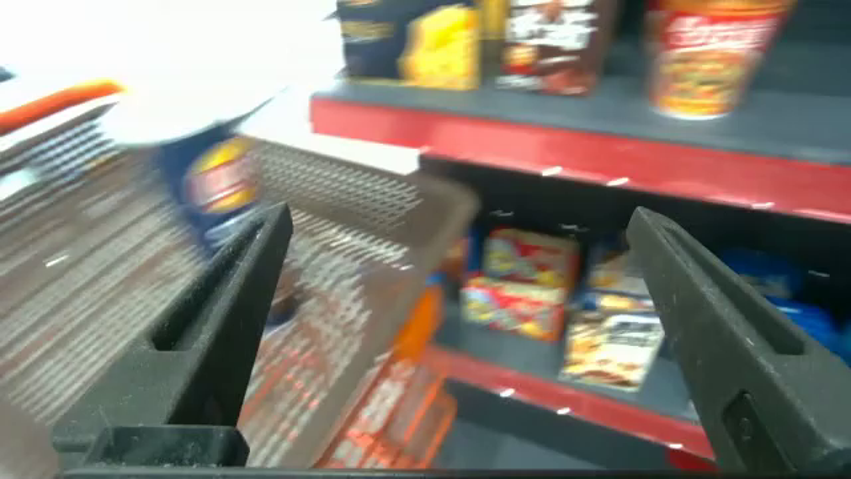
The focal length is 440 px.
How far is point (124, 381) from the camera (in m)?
0.07
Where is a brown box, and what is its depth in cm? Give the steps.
Position in the image: (556, 28)
Opposite edges: (506, 37), (605, 49)
Size in the image = √((605 − 506)² + (49 − 37)²) = 100 px
Real size ≈ 9.1 cm
Depth = focal length × real size ÷ size in the image = 440 × 9.1 ÷ 100 = 40.0 cm
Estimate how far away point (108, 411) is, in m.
0.07
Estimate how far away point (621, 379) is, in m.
0.62
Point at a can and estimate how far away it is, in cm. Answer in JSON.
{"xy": [713, 33], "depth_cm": 34.1}
